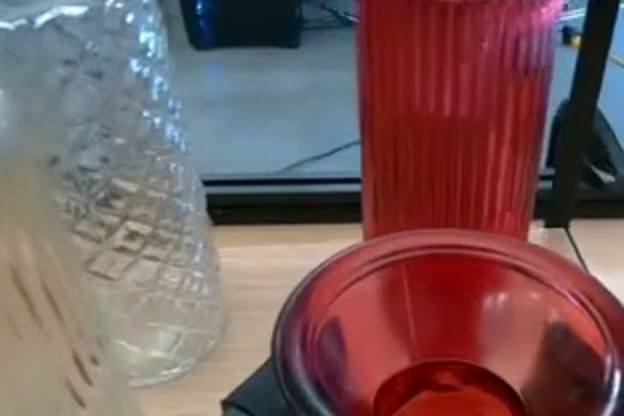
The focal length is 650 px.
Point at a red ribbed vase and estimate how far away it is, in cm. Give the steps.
Location: (465, 73)
Edges: (358, 63), (552, 66)
Span in pixels = √((552 - 358)² + (66 - 63)²) = 194 px
True span ≈ 4.1 cm
Depth = focal length · true span / span in pixels = 650 · 4.1 / 194 = 13.7 cm
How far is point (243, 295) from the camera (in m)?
0.288
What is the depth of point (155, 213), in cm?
16.8
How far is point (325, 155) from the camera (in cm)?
203.3
